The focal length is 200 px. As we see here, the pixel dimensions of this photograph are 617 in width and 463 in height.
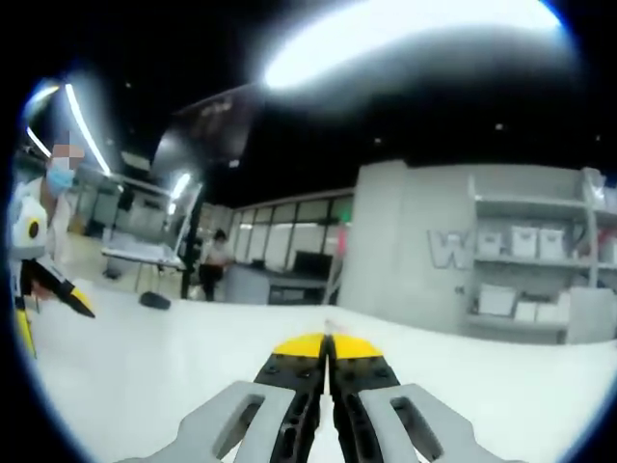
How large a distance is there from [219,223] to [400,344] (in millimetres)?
5500

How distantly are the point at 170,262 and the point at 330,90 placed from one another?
2592 millimetres

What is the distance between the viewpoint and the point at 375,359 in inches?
2.96

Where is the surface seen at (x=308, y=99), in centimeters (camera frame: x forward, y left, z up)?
(230.5, 18.6, 187.3)

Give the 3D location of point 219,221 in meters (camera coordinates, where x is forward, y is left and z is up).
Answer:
(5.086, 2.798, 0.464)

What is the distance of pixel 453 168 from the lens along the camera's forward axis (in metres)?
2.805

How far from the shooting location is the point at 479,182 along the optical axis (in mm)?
2488

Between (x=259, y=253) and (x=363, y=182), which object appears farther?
(x=259, y=253)

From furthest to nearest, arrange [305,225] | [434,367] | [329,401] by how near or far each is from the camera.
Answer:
[305,225] > [434,367] > [329,401]

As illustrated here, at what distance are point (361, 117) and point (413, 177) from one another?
1417mm

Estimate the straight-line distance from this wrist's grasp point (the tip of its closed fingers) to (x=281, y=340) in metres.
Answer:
0.425

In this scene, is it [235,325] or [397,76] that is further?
[397,76]

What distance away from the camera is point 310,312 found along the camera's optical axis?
0.886m

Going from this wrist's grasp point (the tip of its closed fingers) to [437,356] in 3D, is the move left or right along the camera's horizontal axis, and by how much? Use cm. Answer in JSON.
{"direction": "right", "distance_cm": 32.8}

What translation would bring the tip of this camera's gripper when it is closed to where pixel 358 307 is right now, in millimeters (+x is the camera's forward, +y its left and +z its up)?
(3076, -588, -1079)

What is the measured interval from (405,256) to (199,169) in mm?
3069

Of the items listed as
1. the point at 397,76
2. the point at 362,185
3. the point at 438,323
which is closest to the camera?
the point at 397,76

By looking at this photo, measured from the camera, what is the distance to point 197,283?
247.2cm

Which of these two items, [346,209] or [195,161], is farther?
[346,209]

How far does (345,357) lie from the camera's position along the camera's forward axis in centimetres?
7.8

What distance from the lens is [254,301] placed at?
2.215m

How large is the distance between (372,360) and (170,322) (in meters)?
0.503

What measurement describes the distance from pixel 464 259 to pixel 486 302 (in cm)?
84.8

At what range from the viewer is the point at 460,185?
271.3 centimetres

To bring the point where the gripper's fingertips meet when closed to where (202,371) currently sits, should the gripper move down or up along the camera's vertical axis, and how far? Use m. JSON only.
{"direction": "down", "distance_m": 0.163}

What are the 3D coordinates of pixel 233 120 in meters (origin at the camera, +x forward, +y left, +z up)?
(0.545, 0.289, 0.388)

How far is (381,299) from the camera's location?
9.994ft
